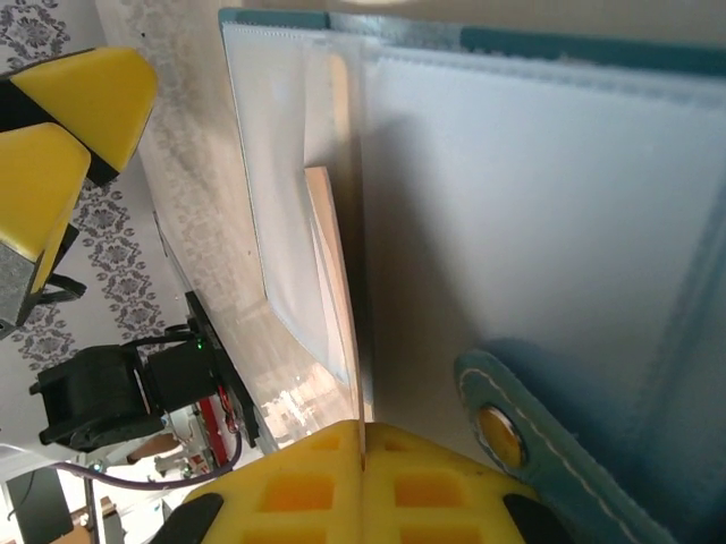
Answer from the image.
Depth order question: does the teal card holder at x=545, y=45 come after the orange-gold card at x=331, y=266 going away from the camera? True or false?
False
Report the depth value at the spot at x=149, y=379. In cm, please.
43.0 cm
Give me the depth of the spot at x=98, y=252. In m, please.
0.651 m
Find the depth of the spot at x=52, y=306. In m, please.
0.645 m
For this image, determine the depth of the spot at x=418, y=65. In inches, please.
2.9 in
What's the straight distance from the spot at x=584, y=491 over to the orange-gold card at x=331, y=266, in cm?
5.9 cm
